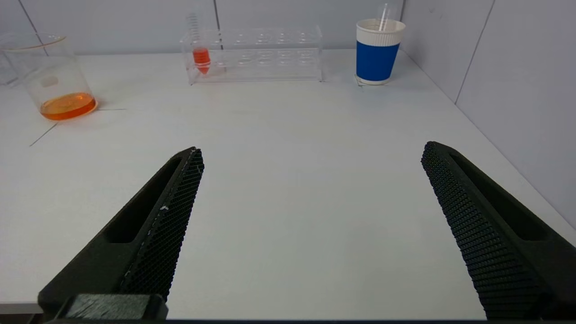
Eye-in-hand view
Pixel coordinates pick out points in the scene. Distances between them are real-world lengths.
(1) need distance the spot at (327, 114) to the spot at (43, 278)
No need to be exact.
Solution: About 14in apart.
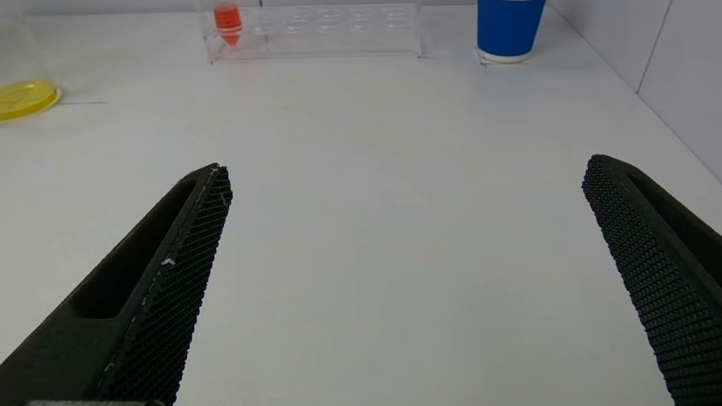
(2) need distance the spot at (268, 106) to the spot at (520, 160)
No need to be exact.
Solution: About 9in apart.
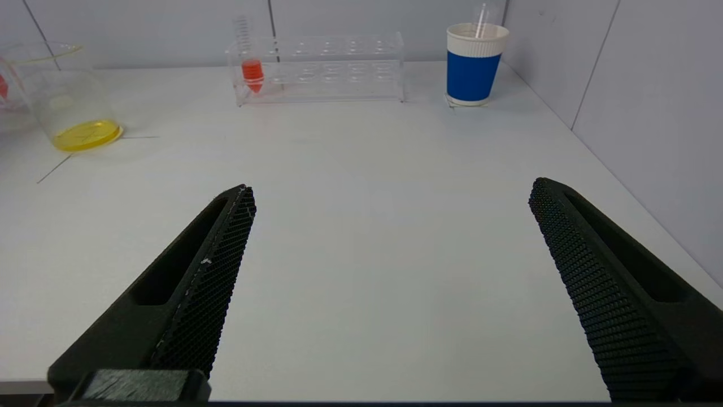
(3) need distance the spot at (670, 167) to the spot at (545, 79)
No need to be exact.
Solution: About 10in apart.
